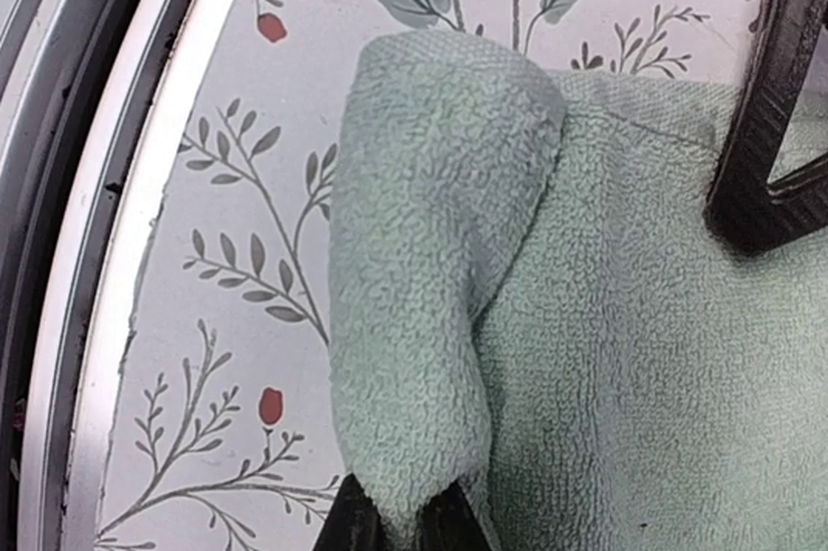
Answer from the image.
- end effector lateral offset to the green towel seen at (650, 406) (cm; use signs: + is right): +5.6
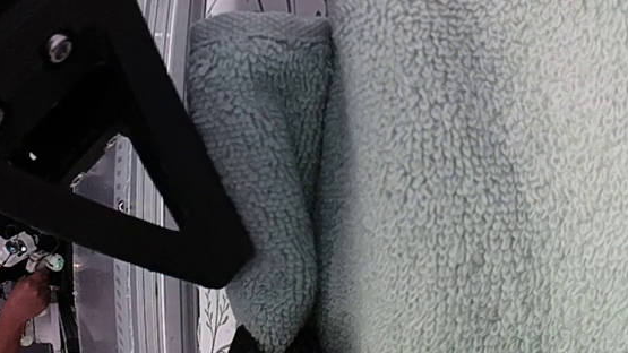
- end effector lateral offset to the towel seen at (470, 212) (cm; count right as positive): +3.3
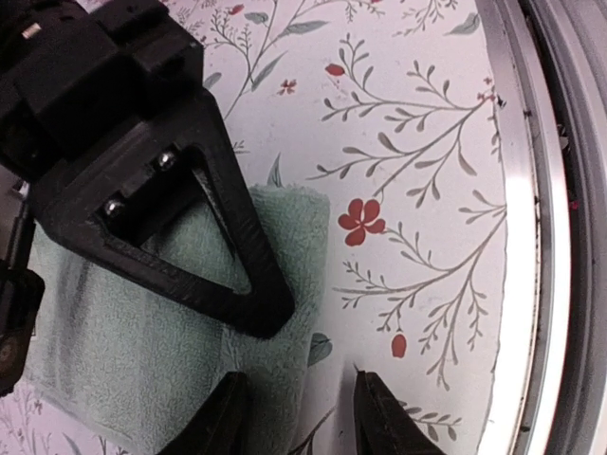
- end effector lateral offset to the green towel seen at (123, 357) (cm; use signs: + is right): -8.5
